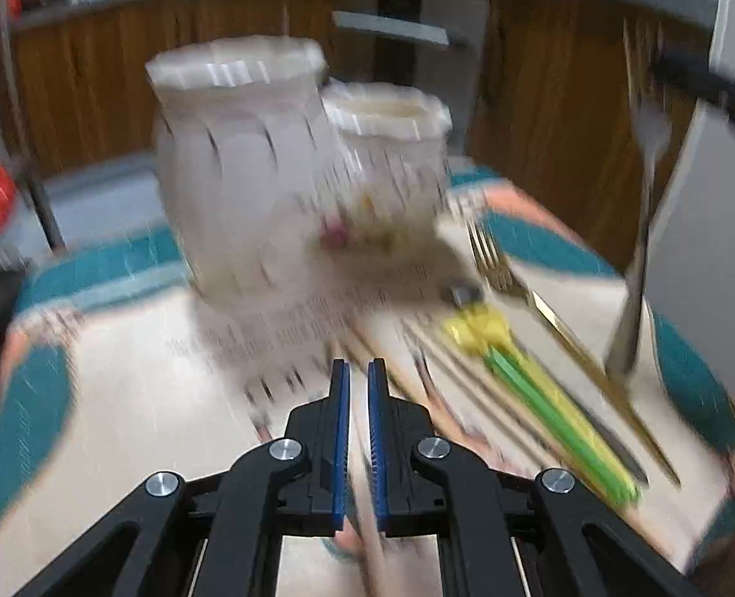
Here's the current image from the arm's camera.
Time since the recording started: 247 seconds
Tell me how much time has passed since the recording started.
247 seconds
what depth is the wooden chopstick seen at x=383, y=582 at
12.0 centimeters
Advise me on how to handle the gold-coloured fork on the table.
Grip it by the middle of its handle and keep clear of the pointed tines.
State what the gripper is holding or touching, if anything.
The gripper doesn't appear to be holding anything; its two jaws are slightly apart over the table.
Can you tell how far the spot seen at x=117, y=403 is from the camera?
16.1 centimeters
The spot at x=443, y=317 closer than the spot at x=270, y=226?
no
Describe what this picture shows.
A black two-jawed gripper is over a table with a cream, teal and orange covering, where two whitish containers stand behind forks, thin sticks and a green-and-yellow item, with wooden cabinets in the background.
